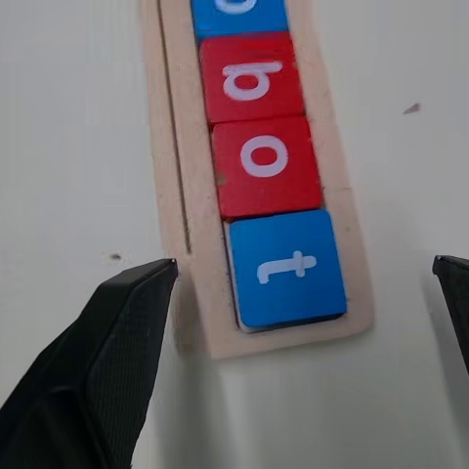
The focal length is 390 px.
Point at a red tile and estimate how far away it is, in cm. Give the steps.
Position in the image: (250, 77)
Opposite edges: (204, 82), (297, 71)
Span in the image = sqrt((297 - 204)**2 + (82 - 71)**2) = 94 px
True span ~ 3.1 cm
Depth = focal length * true span / span in the image = 390 * 3.1 / 94 = 12.9 cm
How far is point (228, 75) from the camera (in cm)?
12.4
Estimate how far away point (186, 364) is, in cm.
11.7
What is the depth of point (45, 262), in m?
0.126
